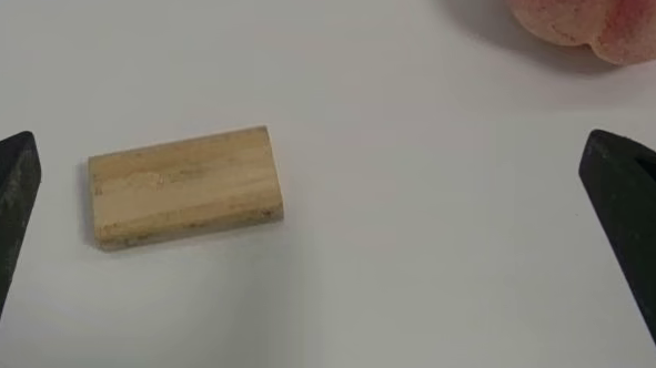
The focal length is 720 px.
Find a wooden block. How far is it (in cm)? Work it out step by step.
Position in the image: (184, 185)
Opposite edges: (87, 206), (278, 172)
Size in the image = √((278 - 87)² + (206 - 172)²) = 194 px
Real size ≈ 6.3 cm
Depth = focal length · real size / size in the image = 720 · 6.3 / 194 = 23.4 cm
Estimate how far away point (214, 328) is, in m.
0.231
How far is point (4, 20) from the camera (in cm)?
28.4
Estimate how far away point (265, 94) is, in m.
0.264
